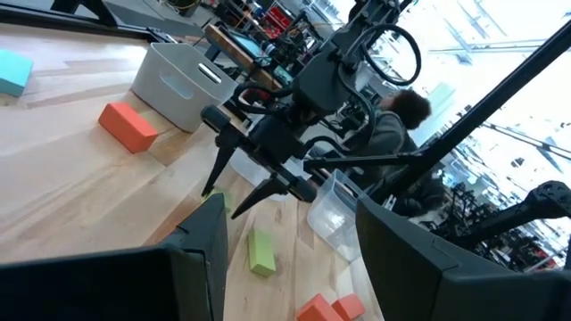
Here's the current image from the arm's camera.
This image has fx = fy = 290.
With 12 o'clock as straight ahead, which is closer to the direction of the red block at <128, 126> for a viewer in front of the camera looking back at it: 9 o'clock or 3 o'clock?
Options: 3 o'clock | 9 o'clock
3 o'clock
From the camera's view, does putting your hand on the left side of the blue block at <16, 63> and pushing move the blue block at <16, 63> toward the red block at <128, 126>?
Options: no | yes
yes
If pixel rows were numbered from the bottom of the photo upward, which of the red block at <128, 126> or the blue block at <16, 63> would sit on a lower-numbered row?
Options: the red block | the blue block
the red block
